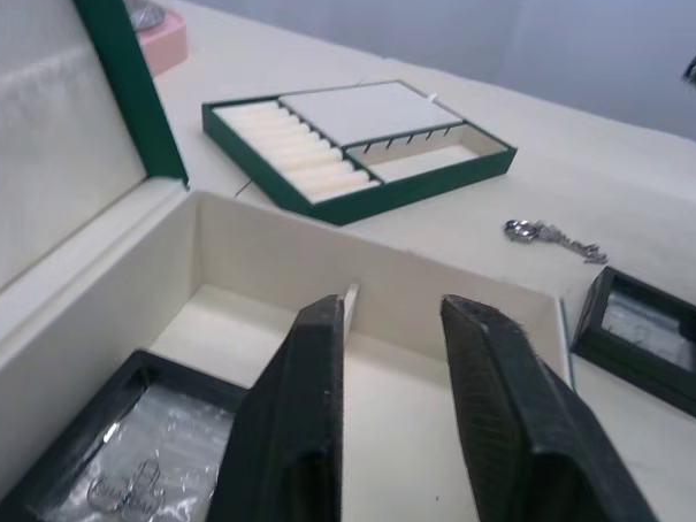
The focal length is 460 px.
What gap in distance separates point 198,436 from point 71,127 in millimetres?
120

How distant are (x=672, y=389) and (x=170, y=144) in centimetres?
26.5

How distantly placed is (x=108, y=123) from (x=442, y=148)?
28.8cm

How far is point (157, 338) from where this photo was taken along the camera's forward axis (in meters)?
0.194

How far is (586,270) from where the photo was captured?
30.3cm

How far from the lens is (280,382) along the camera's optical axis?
0.069 m

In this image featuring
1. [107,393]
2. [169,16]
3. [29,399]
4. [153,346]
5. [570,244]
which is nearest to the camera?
[29,399]

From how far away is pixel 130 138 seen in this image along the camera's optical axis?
0.616 ft

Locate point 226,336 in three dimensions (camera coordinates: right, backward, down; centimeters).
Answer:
(-5.6, -20.7, 3.4)

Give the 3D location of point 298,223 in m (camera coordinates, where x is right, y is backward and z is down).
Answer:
(-0.021, -0.193, -0.016)

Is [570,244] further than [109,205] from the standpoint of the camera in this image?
Yes

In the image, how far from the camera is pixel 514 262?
297 mm

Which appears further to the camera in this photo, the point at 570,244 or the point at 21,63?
the point at 570,244

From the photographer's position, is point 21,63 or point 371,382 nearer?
point 21,63

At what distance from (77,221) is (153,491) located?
0.098 metres

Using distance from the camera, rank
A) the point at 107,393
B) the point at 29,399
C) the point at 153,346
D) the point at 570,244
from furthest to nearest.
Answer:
the point at 570,244 → the point at 153,346 → the point at 107,393 → the point at 29,399

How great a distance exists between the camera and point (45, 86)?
0.151 metres

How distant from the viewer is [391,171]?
35.6 centimetres

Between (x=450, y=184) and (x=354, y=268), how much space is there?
181mm

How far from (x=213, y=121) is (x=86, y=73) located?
18.7cm

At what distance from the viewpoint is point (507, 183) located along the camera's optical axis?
1.247 feet

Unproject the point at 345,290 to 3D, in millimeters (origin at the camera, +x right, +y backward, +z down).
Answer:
(-1, -205, 13)

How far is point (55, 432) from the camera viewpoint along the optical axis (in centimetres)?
14.4
